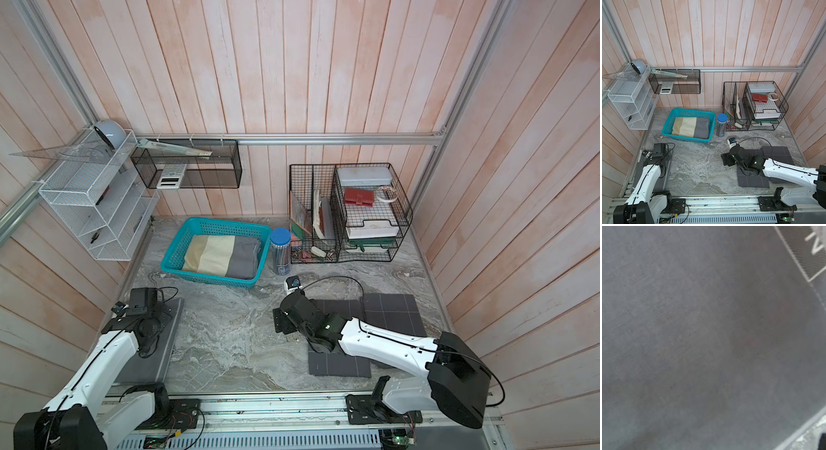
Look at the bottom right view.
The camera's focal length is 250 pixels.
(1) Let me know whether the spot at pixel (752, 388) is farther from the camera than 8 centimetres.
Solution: Yes
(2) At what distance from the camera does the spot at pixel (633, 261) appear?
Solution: 13.0 centimetres
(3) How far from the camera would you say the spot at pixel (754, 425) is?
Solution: 14.6 centimetres
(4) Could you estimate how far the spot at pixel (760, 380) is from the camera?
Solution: 14.6 centimetres
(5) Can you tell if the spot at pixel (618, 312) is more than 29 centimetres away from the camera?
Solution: No
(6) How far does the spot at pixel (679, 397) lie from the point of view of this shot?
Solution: 14.3 centimetres
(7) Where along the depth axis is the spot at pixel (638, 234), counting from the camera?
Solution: 12.8 centimetres
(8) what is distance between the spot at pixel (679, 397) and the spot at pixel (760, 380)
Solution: 4.6 centimetres
